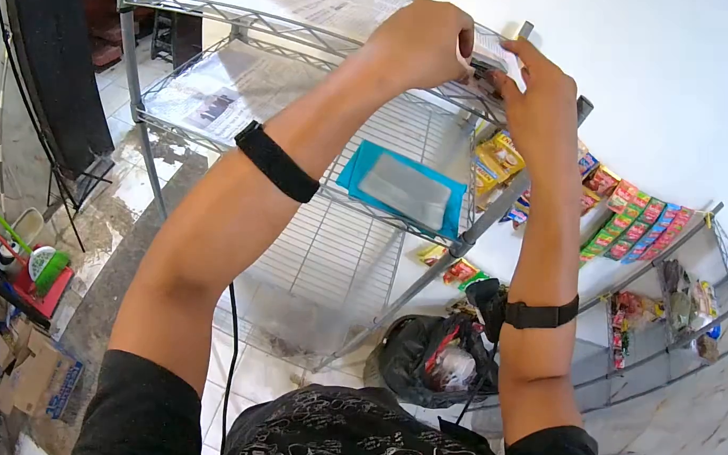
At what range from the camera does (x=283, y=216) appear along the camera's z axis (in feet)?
0.776

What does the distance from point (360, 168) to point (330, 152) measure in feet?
0.813

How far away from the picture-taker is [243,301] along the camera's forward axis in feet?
3.611

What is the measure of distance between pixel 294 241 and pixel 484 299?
56.4cm

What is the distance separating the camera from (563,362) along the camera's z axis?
29.0 cm

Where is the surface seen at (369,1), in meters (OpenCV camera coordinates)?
(0.014, -0.333, 0.399)

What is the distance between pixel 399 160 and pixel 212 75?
38.3 centimetres

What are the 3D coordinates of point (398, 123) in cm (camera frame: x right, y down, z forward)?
(6.6, -19.8, 59.6)

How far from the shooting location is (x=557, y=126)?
0.231 metres

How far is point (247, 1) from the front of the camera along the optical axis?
300 millimetres

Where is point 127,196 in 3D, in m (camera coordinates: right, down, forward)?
(-1.376, -0.153, 1.531)

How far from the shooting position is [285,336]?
4.091ft

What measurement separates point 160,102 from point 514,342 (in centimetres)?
60.6

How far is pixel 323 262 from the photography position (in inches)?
32.06

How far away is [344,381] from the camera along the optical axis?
54.28 inches

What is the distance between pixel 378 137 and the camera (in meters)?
0.550

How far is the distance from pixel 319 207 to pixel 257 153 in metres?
0.680
